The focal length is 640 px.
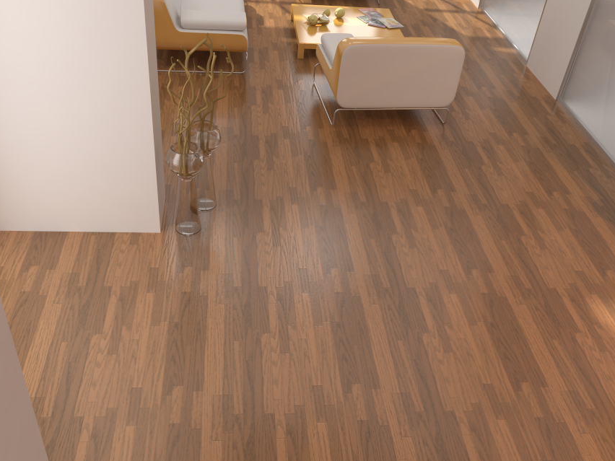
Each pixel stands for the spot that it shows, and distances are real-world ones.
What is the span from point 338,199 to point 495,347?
4.57 ft

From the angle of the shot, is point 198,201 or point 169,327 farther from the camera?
point 198,201

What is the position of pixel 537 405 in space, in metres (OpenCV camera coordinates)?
(1.04, 0.79, 2.91)

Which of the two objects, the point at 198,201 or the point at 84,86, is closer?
the point at 84,86

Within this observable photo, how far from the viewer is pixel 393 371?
299 cm

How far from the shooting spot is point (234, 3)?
571cm

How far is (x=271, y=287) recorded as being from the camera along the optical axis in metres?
3.37

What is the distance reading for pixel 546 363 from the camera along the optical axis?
3122 millimetres

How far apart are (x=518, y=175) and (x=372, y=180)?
3.48 feet

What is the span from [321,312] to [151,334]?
0.85m

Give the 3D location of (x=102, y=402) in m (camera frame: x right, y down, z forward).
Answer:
(-0.88, 0.74, 2.71)

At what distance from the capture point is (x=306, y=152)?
449cm

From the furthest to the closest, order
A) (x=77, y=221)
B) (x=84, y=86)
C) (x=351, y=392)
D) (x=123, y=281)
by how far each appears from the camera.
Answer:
(x=77, y=221), (x=123, y=281), (x=84, y=86), (x=351, y=392)

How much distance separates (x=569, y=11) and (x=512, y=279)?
9.46 ft

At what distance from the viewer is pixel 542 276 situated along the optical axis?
3.64 metres

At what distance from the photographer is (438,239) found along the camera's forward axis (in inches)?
151

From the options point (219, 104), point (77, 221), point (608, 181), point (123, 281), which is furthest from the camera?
point (219, 104)

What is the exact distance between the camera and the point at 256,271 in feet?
11.4

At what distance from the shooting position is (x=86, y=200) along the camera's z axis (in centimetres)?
347

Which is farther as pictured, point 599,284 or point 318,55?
point 318,55

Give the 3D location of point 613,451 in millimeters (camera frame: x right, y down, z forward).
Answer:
(1306, 947, 2751)

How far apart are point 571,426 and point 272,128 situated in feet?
9.37

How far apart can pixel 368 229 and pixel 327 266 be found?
1.45ft
